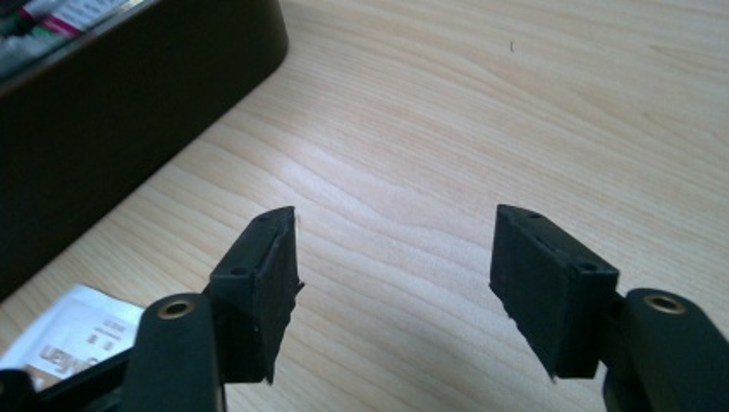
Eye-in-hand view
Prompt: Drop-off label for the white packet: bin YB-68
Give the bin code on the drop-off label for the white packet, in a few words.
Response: YB-68

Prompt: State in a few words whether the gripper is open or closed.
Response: Open

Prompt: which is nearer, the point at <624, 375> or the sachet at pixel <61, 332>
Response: The point at <624, 375>

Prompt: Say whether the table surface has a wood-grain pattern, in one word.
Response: Yes

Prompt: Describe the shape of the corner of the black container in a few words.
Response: Rounded

